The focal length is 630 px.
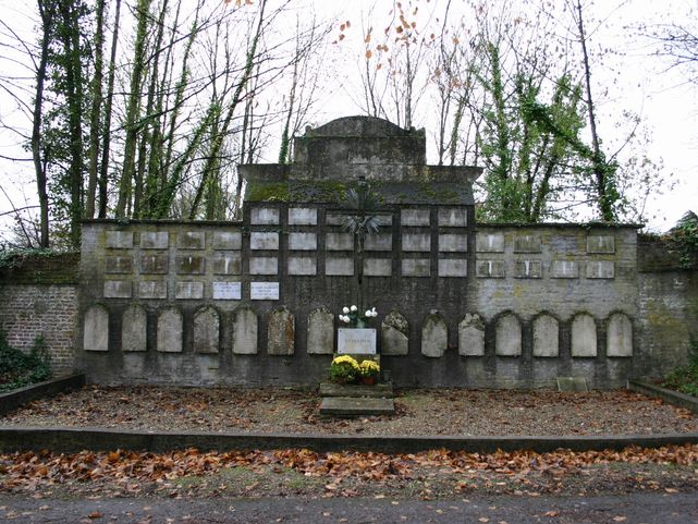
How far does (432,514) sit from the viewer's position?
5.20 meters

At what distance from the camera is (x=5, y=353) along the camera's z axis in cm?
1181

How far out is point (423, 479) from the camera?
6158mm

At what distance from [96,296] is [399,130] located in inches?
268

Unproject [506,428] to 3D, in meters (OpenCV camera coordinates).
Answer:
(2.12, 2.24, 8.37)

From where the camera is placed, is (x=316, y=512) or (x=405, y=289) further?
(x=405, y=289)

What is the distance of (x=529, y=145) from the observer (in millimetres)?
18936

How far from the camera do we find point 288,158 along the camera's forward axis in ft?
74.2

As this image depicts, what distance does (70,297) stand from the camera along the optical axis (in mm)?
12149

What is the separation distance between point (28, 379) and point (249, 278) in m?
4.21

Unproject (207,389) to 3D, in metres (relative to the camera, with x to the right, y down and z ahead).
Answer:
(-2.63, 2.37, 11.74)

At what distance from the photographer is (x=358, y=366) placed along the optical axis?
10687mm

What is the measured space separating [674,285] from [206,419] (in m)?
8.95

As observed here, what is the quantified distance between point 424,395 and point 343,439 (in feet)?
12.9

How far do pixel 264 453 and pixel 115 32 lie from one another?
12.6m

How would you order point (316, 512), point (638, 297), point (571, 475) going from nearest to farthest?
point (316, 512) → point (571, 475) → point (638, 297)

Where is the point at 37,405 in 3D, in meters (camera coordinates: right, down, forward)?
(-4.85, 2.24, 9.89)

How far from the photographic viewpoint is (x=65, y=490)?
5.96 m

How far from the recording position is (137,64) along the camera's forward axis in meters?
14.5

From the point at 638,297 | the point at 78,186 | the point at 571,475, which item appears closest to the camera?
the point at 571,475

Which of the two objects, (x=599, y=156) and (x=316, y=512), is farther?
(x=599, y=156)

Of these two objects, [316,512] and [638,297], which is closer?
[316,512]

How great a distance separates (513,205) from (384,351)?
9.00 meters
